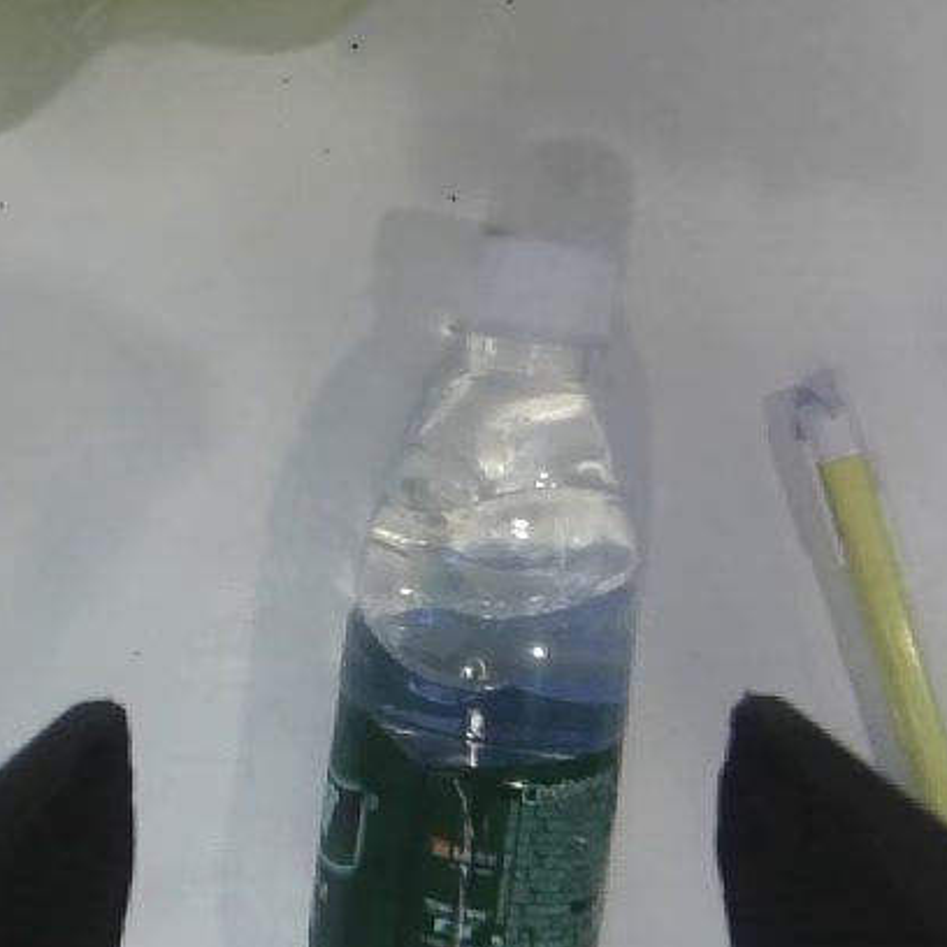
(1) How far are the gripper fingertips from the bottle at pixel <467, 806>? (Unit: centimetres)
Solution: around 9.6 centimetres
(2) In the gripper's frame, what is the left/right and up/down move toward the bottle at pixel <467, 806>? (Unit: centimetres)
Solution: 0.9 centimetres to the right, then 5.9 centimetres down
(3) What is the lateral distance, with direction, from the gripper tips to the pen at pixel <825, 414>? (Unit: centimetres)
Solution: 9.2 centimetres to the right
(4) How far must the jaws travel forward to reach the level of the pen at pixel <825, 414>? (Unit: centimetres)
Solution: around 14.8 centimetres
